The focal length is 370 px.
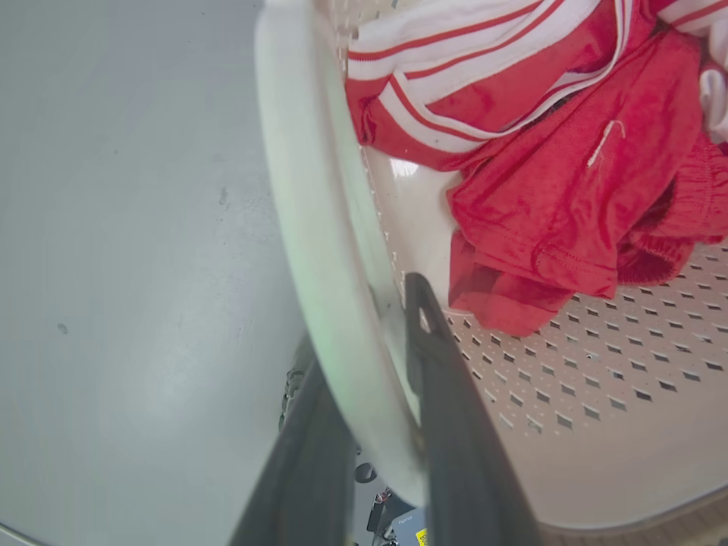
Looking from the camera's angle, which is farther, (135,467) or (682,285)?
(135,467)

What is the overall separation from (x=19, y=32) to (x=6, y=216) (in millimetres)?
200

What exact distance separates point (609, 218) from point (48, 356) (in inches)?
24.44

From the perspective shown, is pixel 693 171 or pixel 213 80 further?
pixel 213 80

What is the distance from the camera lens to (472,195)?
237 mm

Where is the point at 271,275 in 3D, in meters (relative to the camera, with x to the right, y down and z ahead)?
(-0.111, 0.003, 0.461)

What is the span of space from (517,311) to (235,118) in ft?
1.203

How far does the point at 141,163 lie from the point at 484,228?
1.296 feet

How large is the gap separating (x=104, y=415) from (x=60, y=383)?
67 mm

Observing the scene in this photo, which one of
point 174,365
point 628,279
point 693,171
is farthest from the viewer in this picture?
point 174,365

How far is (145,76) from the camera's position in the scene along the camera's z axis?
16.21 inches

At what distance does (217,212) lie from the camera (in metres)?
0.453

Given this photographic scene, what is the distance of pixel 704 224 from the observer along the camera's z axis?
21.2 cm

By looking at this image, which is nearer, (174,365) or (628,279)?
(628,279)

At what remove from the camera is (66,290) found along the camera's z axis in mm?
467

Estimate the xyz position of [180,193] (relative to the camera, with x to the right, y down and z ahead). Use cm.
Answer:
(-21.0, -9.2, 44.5)

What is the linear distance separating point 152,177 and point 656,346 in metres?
0.503

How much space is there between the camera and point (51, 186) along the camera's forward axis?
43.6 centimetres

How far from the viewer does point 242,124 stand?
0.427 meters

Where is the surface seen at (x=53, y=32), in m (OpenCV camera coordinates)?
(-0.326, -0.252, 0.391)

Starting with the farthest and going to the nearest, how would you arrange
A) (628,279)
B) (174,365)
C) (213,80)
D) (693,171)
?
(174,365), (213,80), (628,279), (693,171)

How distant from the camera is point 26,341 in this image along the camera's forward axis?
47.7 centimetres

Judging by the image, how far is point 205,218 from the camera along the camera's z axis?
454 mm
